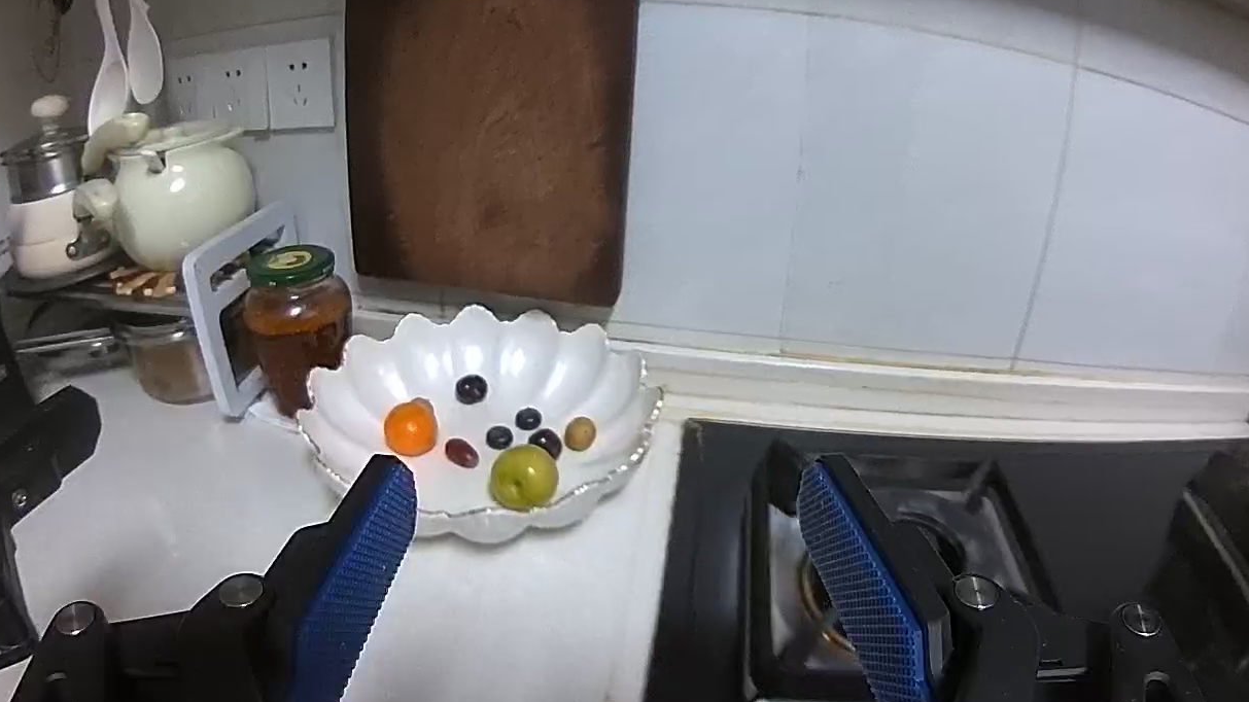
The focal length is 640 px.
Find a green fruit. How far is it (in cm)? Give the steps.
Position in the image: (521, 478)
Edge pixels: (490, 477), (557, 477)
Apparent size = 557 - 490 = 67 px
Physical size ≈ 4.7 cm
Distance = focal length × physical size / apparent size = 640 × 4.7 / 67 = 44.9 cm
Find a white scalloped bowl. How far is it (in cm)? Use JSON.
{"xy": [566, 376], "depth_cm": 58.4}
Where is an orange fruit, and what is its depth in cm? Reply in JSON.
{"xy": [412, 426], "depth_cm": 48.5}
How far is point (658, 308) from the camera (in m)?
0.602
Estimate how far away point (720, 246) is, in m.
0.567
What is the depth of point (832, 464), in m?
0.107
